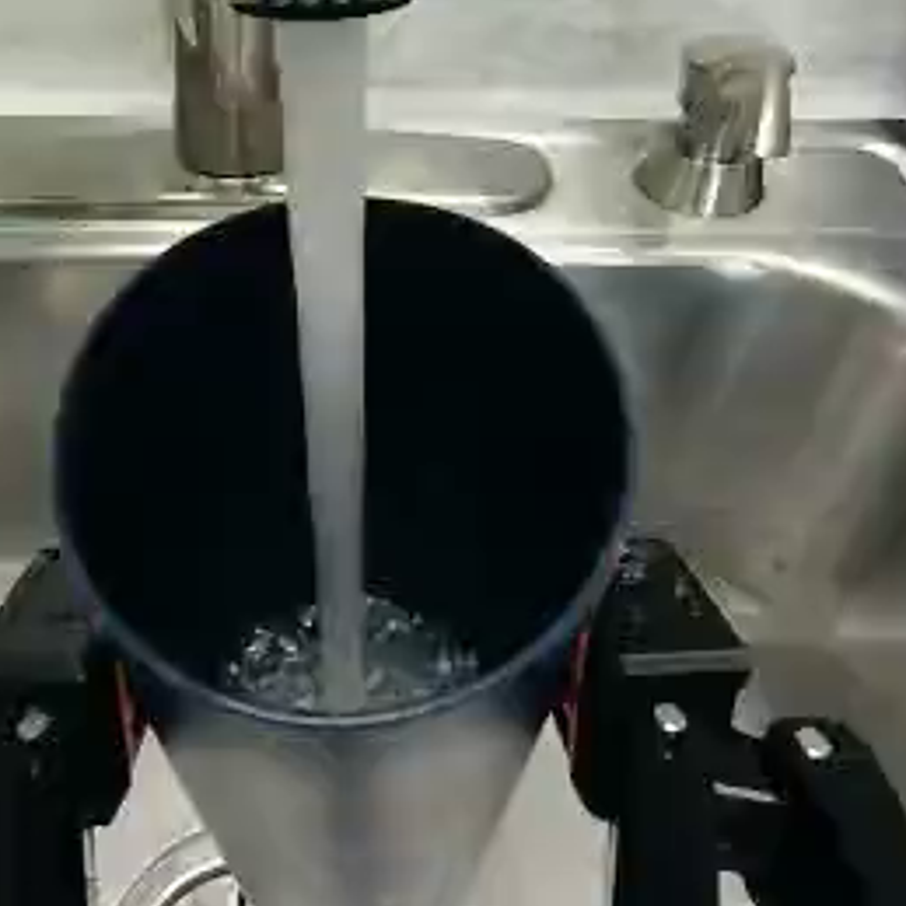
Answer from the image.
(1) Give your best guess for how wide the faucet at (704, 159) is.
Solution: 4.3 cm.
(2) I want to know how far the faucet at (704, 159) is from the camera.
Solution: 34.2 cm.
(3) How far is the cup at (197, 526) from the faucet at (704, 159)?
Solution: 27.6 cm.
